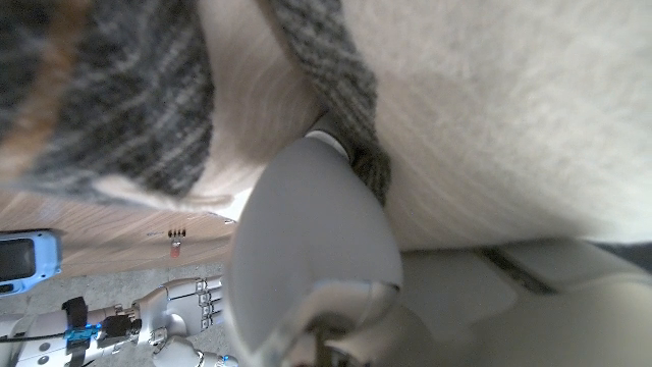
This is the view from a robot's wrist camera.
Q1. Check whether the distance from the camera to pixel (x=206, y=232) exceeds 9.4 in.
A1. Yes.

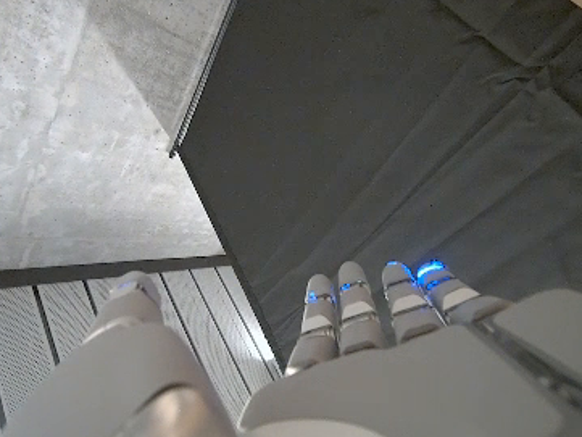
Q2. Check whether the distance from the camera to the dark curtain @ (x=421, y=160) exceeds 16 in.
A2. Yes.

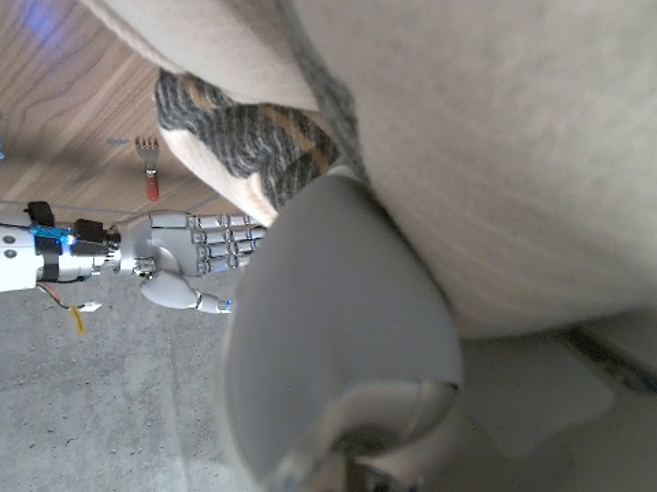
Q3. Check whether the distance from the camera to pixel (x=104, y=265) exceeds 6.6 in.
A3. Yes.

